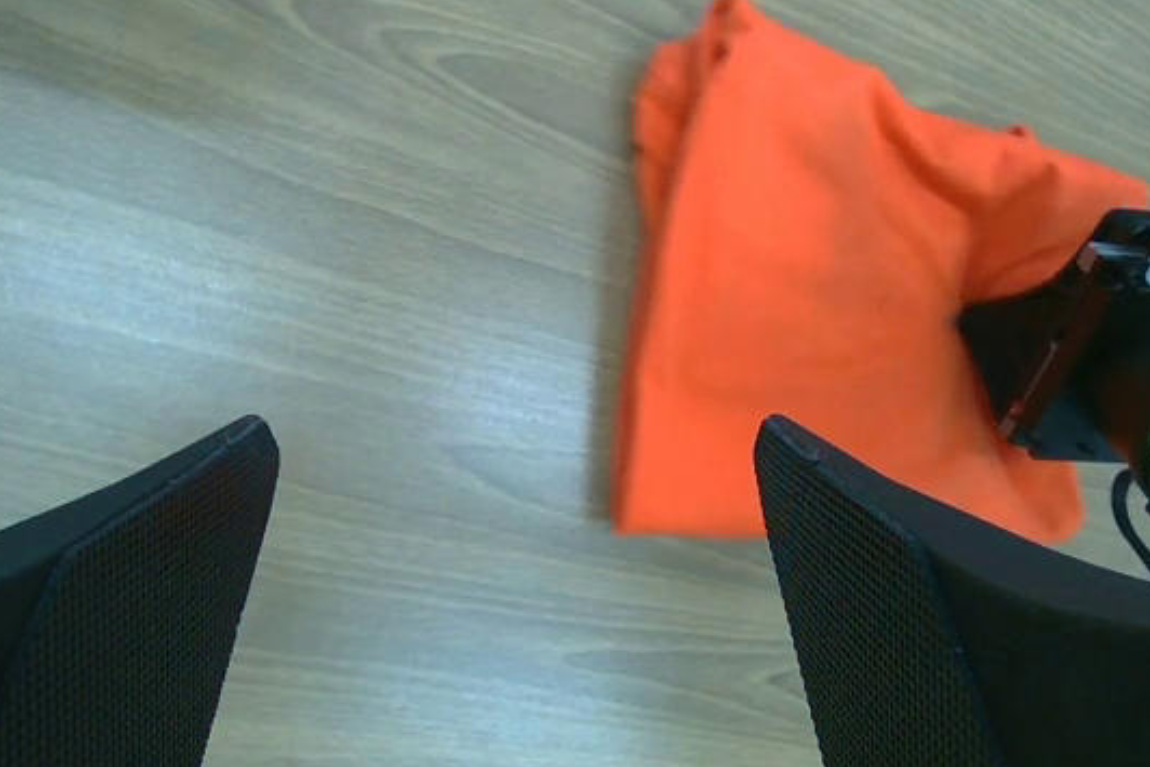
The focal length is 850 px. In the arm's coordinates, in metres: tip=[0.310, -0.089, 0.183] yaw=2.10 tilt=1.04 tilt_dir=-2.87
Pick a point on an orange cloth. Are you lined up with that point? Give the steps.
Orange cloth: pixel (826, 214)
Where the gripper would land if lowered straight down: (344, 433)
Gap right in the picture: about 0.196 m
Gap up in the picture: about 0.092 m
Picture right, in the arm's axes = (cos(yaw), sin(yaw)) = (cos(2.10), sin(2.10)) = (-0.505, 0.863)
Picture up, in the arm's axes = (-sin(yaw), cos(yaw)) = (-0.863, -0.505)
Move = gap right * picture right + gap up * picture up = 0.196 * (-0.505, 0.863) + 0.092 * (-0.863, -0.505) = (-0.178, 0.123) m
Goal = tip + move = (0.310, -0.089) + (-0.178, 0.123) = (0.132, 0.034) m
Distance to move = sqrt((-0.178)^2 + 0.123^2) = 0.216 m
Lined up (within 0.02 m)? 0.216 >= 0.02, so no
